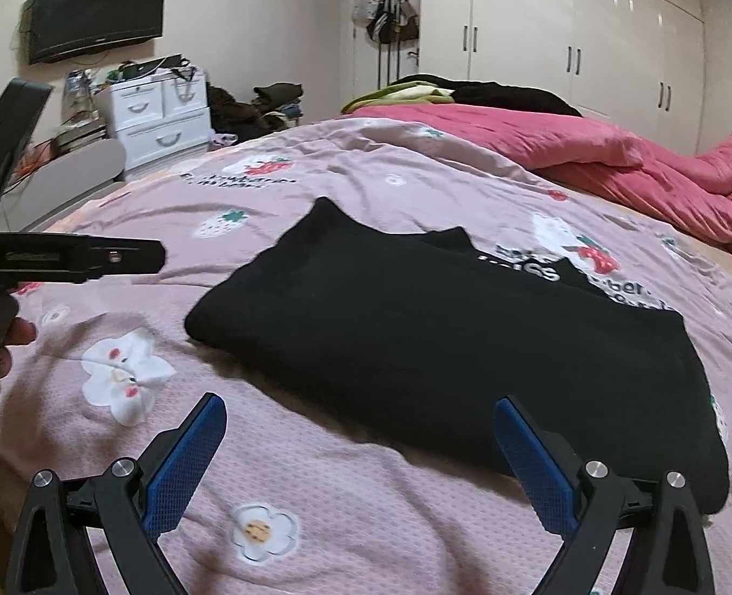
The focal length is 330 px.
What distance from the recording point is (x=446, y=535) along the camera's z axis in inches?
4.89

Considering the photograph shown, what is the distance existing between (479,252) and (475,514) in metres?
0.274

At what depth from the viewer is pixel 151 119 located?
1125 mm

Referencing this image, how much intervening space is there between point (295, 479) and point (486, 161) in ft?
2.293

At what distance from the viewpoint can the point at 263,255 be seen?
11.68 inches

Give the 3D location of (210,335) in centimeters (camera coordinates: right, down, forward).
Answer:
(-10.8, 2.6, 21.1)

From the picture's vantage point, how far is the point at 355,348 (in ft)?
0.647

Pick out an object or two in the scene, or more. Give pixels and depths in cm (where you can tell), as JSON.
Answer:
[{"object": "wall TV", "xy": [98, 11]}, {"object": "black garment", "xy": [444, 340], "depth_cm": 21.5}]

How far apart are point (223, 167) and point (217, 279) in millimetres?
439

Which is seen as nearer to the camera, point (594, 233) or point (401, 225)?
point (401, 225)

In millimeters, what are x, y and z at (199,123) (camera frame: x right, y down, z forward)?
(-851, -903, 1377)

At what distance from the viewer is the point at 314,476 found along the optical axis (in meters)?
0.150

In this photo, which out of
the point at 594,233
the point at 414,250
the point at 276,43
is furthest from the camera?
the point at 276,43

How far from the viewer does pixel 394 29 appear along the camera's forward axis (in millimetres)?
2353

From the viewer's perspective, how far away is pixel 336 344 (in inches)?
7.89

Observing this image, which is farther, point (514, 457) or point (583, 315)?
point (583, 315)

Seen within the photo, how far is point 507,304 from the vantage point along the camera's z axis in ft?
0.873

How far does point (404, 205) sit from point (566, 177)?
59.3cm
